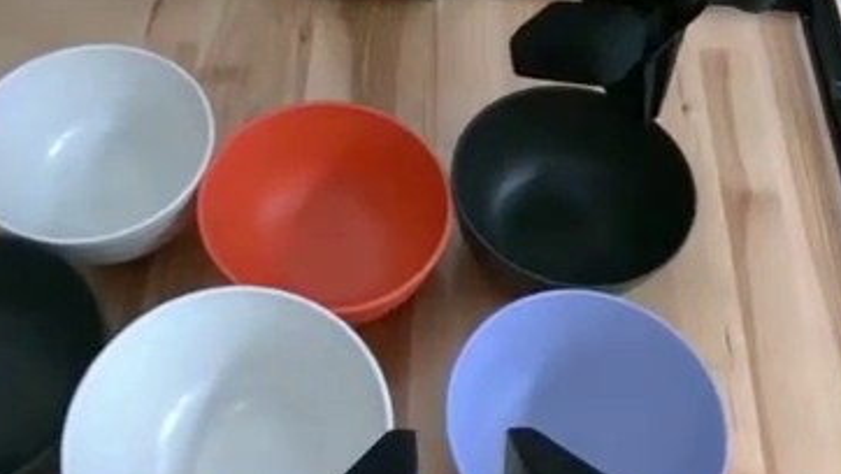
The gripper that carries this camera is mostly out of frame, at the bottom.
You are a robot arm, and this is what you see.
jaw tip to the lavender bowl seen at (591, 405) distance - 35.5 centimeters.
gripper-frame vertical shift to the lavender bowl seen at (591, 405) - 14.3 centimeters down.
